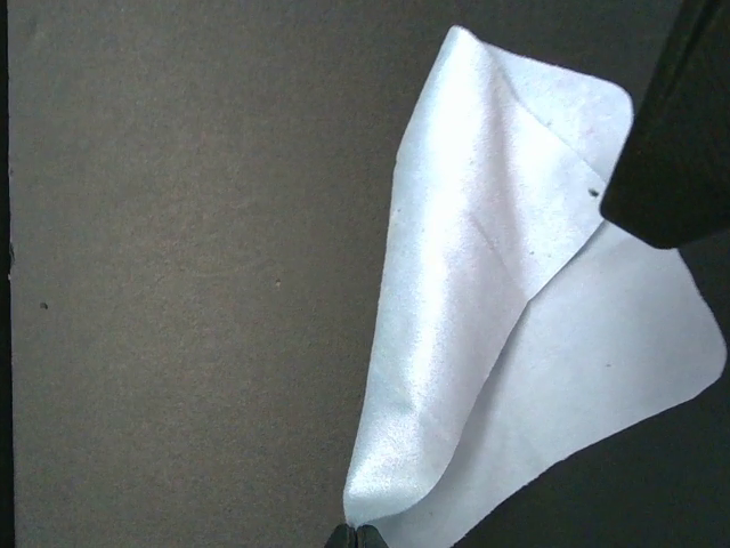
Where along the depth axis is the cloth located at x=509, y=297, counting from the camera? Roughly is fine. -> 0.14 m
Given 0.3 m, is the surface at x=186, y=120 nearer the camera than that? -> yes
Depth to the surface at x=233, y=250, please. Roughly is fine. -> 0.15 m
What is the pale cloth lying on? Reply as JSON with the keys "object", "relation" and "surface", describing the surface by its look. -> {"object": "pale cloth", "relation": "on", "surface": "dark grey-brown flat surface"}
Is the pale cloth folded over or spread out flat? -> Folded over
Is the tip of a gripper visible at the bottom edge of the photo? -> Yes, it is.
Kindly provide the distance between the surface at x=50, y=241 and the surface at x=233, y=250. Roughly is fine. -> 0.06 m
